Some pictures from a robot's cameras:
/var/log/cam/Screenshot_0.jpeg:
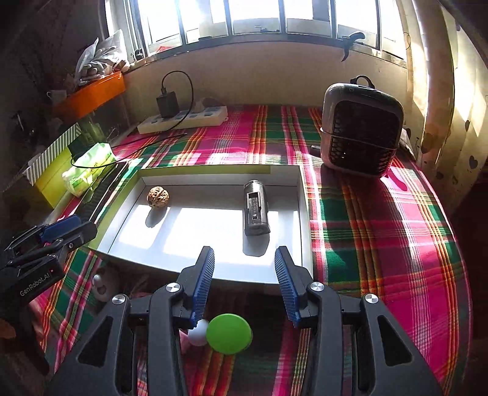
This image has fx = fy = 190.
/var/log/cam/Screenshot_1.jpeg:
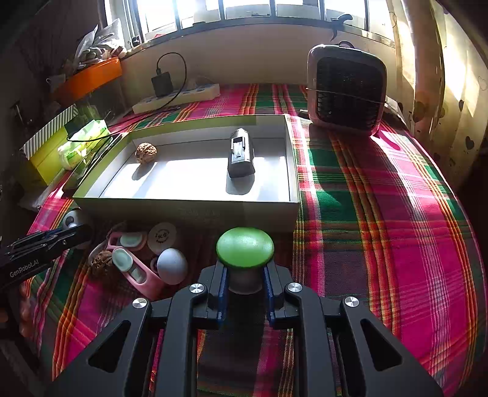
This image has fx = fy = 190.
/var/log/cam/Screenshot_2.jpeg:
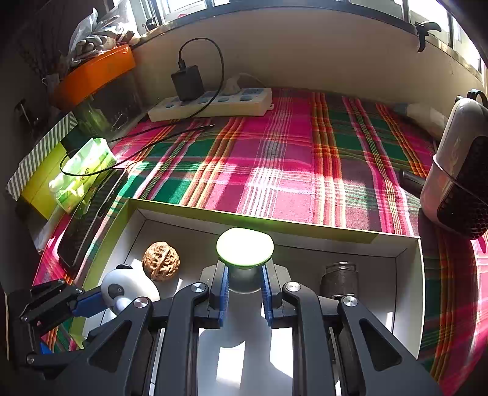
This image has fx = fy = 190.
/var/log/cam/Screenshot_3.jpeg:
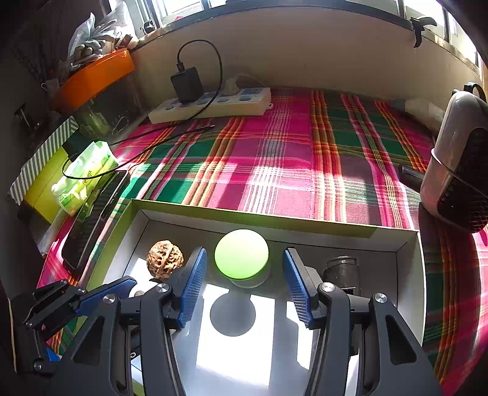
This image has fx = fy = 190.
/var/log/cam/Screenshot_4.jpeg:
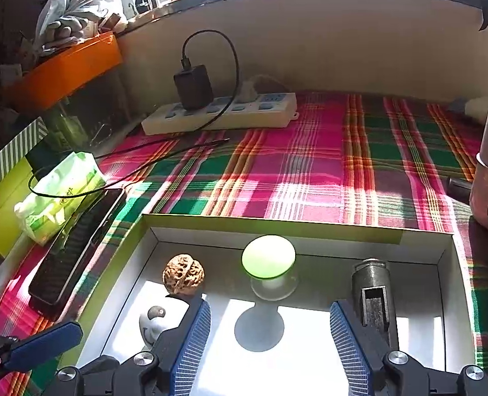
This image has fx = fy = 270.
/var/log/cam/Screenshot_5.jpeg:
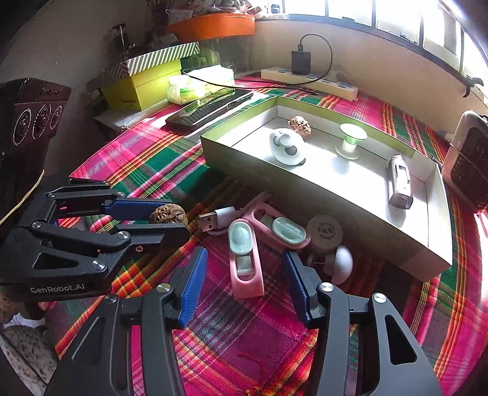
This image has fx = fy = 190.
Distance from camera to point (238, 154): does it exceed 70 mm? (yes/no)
yes

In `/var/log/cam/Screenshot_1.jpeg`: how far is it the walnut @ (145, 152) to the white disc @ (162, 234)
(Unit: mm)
138

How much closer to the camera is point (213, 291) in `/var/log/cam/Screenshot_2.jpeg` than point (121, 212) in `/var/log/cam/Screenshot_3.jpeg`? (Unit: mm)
126

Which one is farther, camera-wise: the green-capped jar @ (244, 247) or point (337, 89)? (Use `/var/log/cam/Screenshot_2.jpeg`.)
point (337, 89)

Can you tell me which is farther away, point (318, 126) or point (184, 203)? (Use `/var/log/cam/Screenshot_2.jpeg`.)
point (318, 126)

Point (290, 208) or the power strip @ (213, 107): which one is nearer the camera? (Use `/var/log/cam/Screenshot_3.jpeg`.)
point (290, 208)

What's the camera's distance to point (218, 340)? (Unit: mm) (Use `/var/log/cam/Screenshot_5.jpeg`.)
93

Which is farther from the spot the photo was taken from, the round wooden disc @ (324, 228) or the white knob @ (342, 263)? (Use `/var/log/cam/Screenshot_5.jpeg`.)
round wooden disc

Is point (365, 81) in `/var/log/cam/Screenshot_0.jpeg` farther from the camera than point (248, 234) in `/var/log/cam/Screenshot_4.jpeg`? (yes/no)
yes

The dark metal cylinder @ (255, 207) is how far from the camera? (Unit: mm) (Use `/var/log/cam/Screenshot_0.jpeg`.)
202

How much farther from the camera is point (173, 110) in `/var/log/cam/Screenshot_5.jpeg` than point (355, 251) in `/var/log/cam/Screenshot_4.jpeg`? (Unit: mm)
145

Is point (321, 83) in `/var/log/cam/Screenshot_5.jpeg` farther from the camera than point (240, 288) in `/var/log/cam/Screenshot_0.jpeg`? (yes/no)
yes

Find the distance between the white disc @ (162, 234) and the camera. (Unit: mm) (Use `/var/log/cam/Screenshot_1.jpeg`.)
135

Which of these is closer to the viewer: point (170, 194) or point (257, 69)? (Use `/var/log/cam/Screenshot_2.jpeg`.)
point (170, 194)

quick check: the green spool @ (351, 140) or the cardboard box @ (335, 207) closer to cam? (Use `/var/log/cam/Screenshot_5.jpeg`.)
cardboard box

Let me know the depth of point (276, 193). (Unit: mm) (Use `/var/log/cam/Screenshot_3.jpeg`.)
175

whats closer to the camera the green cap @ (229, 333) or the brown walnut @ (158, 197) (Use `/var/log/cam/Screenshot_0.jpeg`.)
green cap

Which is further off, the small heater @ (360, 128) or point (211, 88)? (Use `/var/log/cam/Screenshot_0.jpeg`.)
point (211, 88)

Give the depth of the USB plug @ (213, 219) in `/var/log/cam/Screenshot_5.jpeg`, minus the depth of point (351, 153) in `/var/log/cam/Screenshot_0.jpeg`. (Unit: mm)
-87

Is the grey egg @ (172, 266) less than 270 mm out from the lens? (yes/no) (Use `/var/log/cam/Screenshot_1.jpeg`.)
yes

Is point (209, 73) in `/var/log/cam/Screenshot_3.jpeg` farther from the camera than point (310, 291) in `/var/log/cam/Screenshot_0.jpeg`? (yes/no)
yes

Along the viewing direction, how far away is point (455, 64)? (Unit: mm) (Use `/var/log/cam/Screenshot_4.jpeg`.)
314

